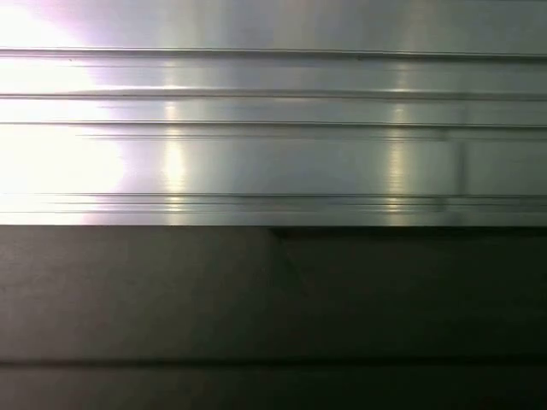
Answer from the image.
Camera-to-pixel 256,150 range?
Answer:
200 mm
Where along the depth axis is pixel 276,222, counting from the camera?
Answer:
207 mm
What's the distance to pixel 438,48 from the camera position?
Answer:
186 mm
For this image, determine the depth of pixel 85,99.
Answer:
190 mm
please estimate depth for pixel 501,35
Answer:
185 mm
